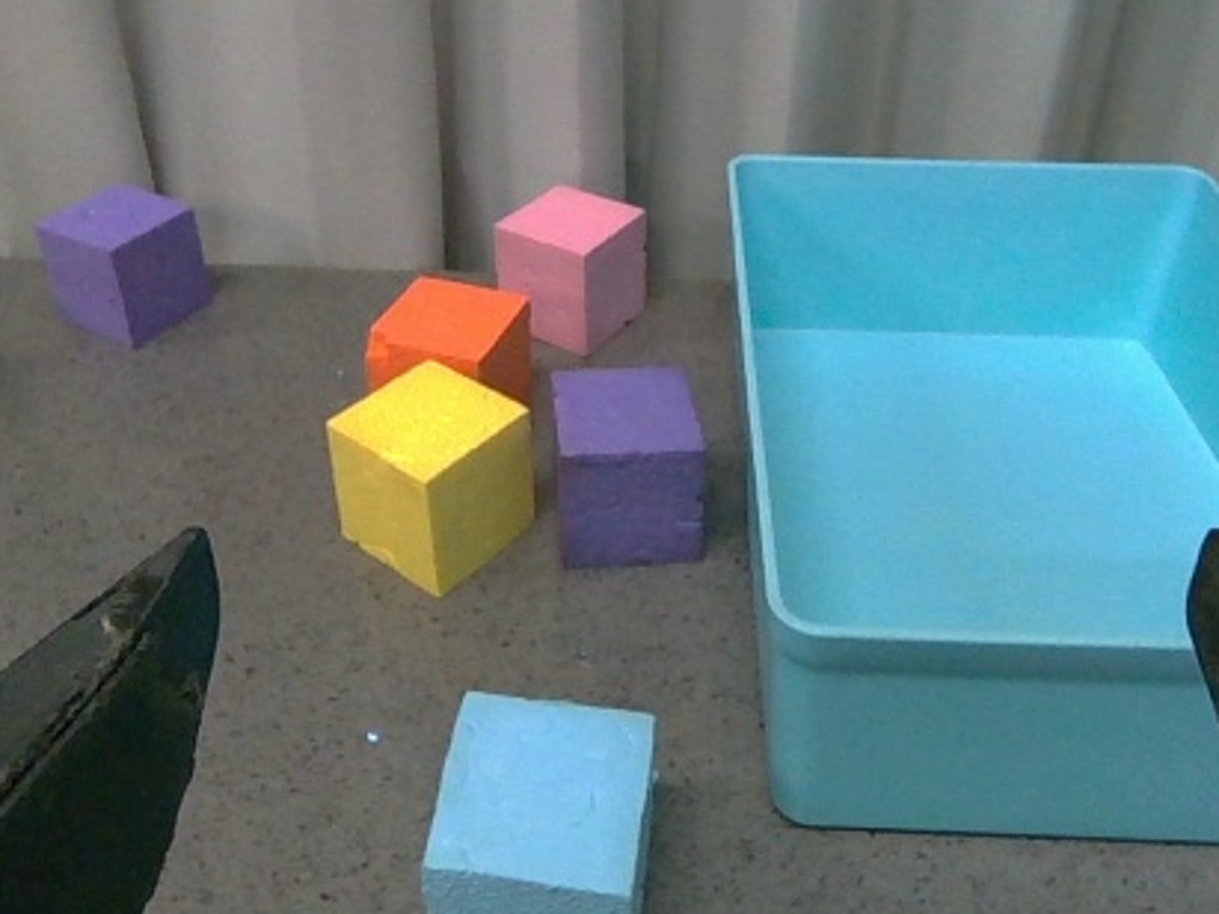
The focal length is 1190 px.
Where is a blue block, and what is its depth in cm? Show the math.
Pixel: (538, 832)
Edges: (432, 838), (644, 859)
Apparent size = sqrt((644 - 432)^2 + (859 - 838)^2) = 213 px
Actual size ≈ 5.8 cm
Distance from the camera = focal length * actual size / apparent size = 1190 * 5.8 / 213 = 32.4 cm
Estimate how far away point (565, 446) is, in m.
0.464
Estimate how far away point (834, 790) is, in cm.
37.0
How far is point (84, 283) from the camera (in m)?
0.638
